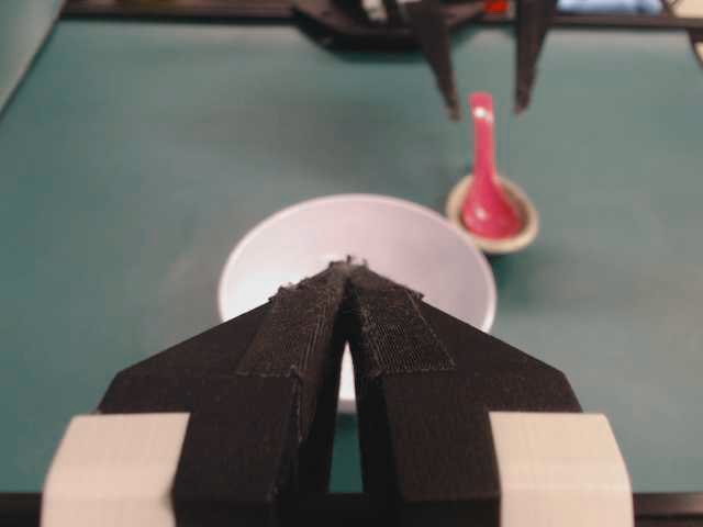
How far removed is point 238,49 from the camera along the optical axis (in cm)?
65.7

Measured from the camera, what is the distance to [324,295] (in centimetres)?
9.9

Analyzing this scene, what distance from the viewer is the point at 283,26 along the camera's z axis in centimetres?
68.4

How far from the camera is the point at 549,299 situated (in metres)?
0.431

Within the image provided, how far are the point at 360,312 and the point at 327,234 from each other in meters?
0.346

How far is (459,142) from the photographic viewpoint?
1.792ft

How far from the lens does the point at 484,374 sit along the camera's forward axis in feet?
0.223

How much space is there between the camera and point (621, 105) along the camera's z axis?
0.586 meters

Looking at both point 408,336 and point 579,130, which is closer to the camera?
point 408,336

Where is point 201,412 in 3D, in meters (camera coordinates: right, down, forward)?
(-0.012, 0.014, 0.062)

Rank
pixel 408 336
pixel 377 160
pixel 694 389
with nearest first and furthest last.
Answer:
pixel 408 336
pixel 694 389
pixel 377 160

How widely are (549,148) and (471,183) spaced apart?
0.361 ft

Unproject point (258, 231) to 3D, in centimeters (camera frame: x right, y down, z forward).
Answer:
(-4.7, -1.6, 40.9)

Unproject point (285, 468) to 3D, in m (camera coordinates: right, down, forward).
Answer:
(-0.004, 0.017, 0.058)

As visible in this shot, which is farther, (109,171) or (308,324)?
(109,171)

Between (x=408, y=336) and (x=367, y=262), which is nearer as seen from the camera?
(x=408, y=336)

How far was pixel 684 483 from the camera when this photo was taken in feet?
1.117

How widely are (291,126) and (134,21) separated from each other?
0.239m

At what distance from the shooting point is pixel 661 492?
33.6 cm

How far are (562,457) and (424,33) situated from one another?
0.324 metres

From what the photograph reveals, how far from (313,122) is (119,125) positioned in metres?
0.157

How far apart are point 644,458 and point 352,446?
0.147 meters

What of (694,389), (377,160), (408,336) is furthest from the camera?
(377,160)
